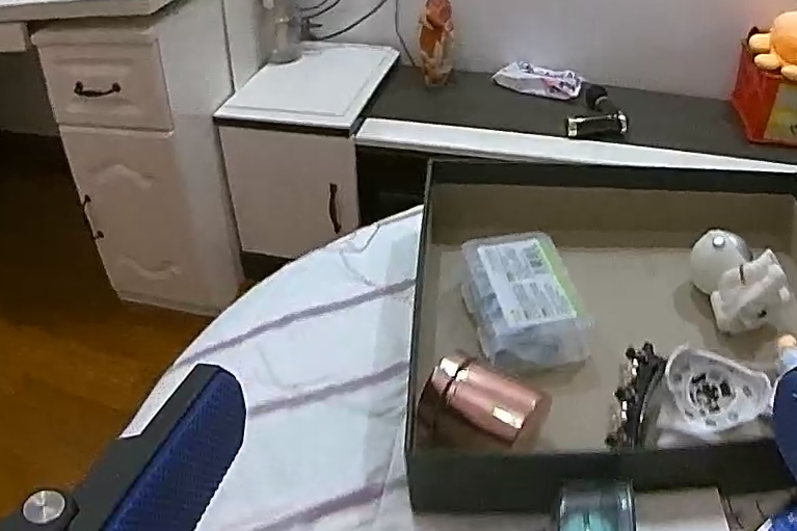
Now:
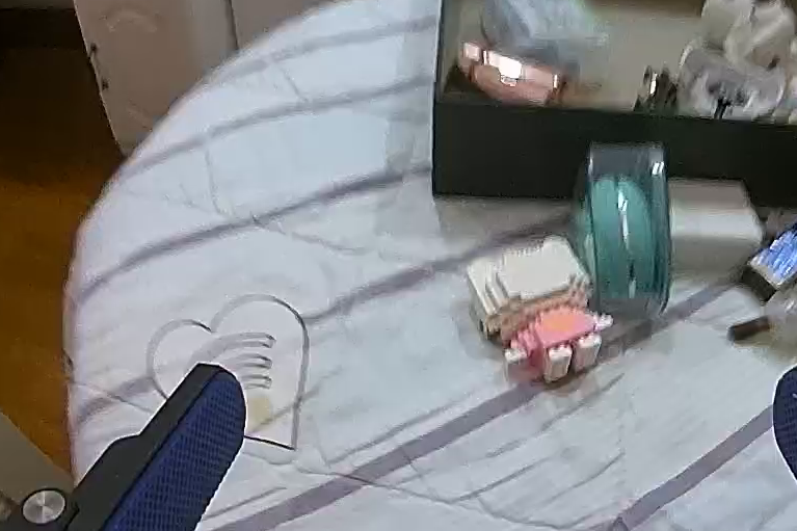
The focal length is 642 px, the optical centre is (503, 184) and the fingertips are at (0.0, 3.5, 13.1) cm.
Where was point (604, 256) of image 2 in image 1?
out of view
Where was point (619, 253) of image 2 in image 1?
out of view
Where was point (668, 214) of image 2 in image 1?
out of view
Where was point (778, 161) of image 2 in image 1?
[756, 461]
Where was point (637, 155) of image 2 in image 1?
[606, 494]
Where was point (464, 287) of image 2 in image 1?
out of view
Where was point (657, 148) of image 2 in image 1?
[625, 485]
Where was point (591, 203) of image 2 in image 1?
out of view
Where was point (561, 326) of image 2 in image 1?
out of view
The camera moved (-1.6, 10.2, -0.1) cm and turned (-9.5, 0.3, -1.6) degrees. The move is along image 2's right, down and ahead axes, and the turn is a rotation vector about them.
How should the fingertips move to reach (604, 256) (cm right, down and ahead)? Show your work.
Match in image 1: out of view, so can't triangulate
Depth ≈ 24.2 cm
Right of the camera = (x - centre x) * depth / focal length = (604 - 503) * 24.2 / 642 = 3.8 cm
Down from the camera = (y - centre y) * depth / focal length = (256 - 184) * 24.2 / 642 = 2.7 cm
Offset = (right, down, depth) - fingertips = (3.8, 2.7, 24.2) - (0.0, 3.5, 13.1) = (3.8, -0.8, 11.1) cm
Would closing now pinch that exact spot? no
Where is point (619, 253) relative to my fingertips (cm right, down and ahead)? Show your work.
Match in image 1: out of view, so can't triangulate
Depth ≈ 24.0 cm
Right of the camera = (x - centre x) * depth / focal length = (619 - 503) * 24.0 / 642 = 4.3 cm
Down from the camera = (y - centre y) * depth / focal length = (253 - 184) * 24.0 / 642 = 2.6 cm
Offset = (right, down, depth) - fingertips = (4.3, 2.6, 24.0) - (0.0, 3.5, 13.1) = (4.3, -0.9, 10.9) cm
Would closing now pinch that exact spot? no
